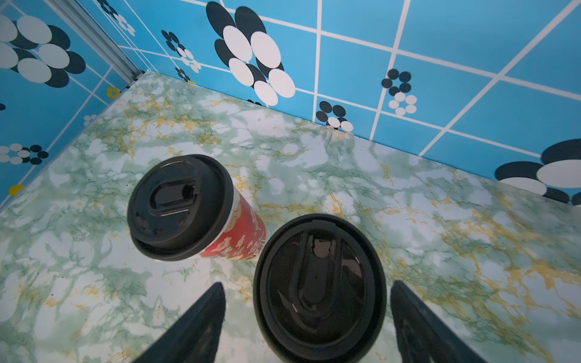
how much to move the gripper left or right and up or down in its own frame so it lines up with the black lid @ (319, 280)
1.1 cm right, 2.4 cm down
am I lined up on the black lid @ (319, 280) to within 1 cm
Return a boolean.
false
